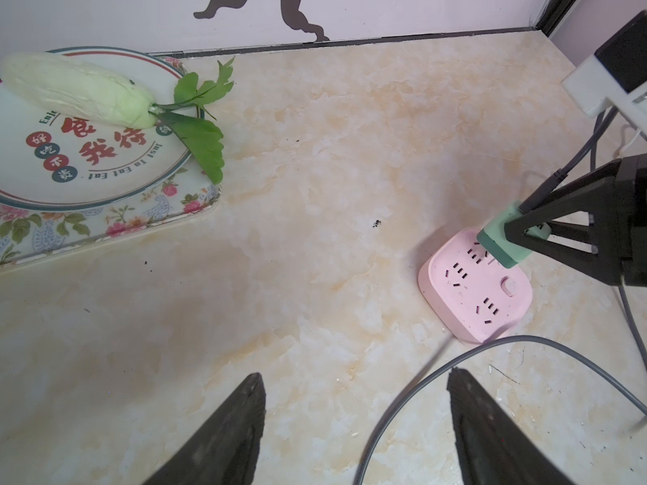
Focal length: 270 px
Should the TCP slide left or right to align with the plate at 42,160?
Pretty sure it's left.

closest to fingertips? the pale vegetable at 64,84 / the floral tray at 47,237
That would be the floral tray.

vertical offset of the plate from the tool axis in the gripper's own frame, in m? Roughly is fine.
A correction of 0.03 m up.

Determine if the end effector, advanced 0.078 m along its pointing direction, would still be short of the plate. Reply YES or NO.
YES.

